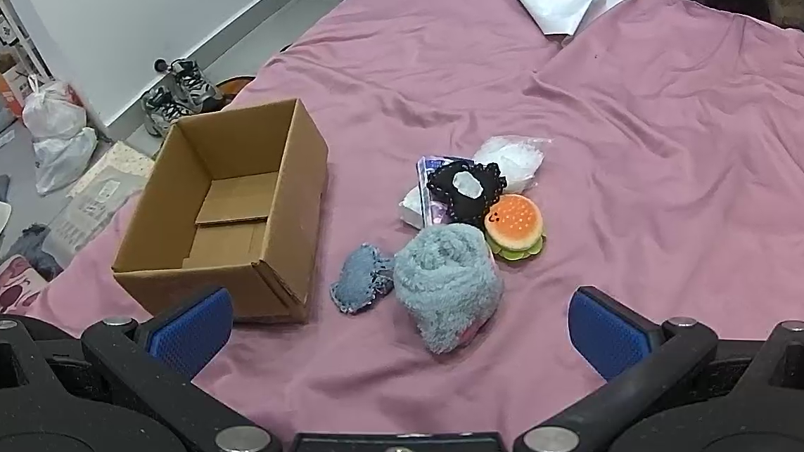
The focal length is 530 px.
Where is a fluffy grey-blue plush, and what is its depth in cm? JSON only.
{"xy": [448, 284], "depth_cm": 36.1}
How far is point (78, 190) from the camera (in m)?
1.304
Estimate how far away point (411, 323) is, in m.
0.405
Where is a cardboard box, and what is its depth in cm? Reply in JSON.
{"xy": [229, 208], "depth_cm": 54.3}
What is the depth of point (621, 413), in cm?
6.1
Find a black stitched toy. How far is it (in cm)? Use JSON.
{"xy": [463, 208], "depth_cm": 42.4}
